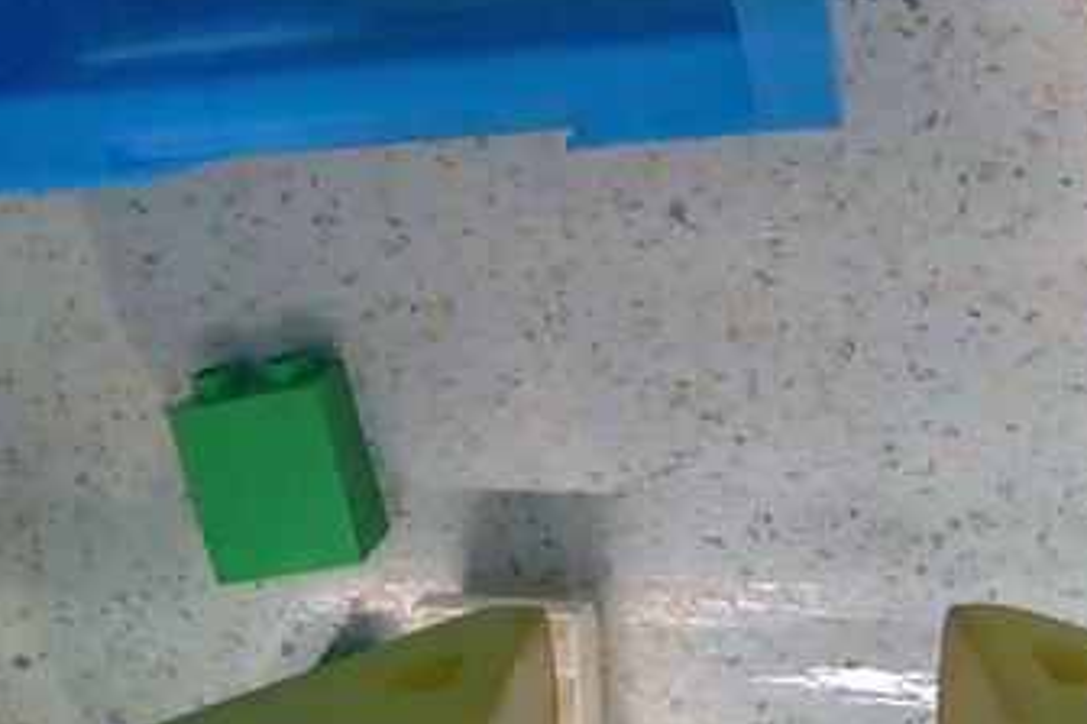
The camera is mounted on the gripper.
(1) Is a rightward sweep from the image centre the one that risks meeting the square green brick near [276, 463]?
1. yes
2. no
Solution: 2
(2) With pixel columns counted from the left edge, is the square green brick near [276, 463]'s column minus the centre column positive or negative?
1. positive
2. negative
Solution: 2
